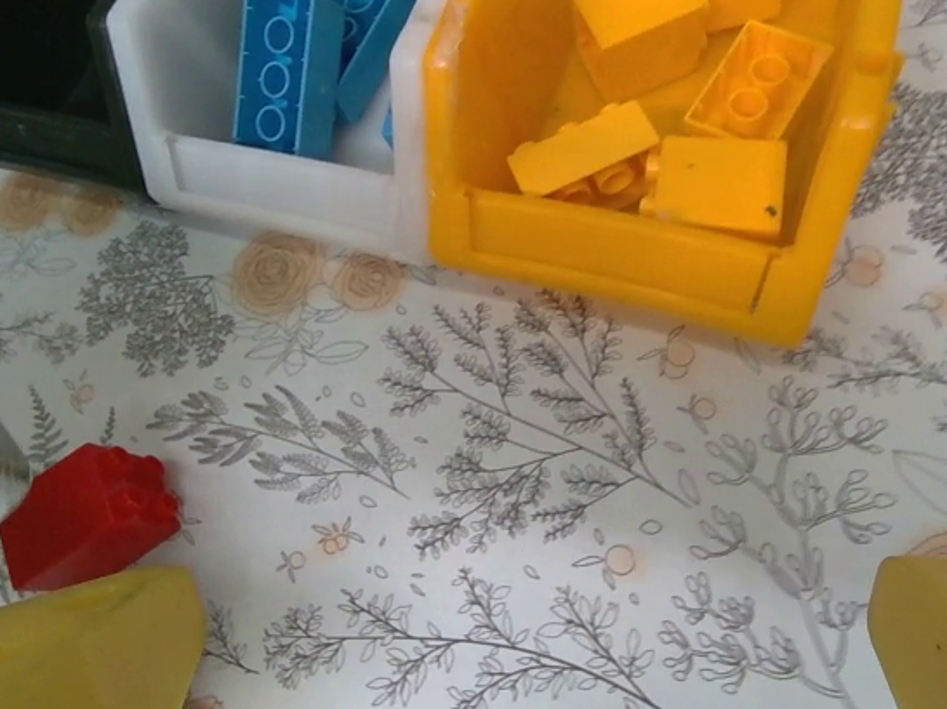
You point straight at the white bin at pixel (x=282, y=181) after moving nine centimetres to the left and two centimetres up.
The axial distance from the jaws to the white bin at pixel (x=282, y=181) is seventeen centimetres.
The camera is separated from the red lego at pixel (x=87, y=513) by twenty-two centimetres.
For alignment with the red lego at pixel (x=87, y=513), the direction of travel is left.
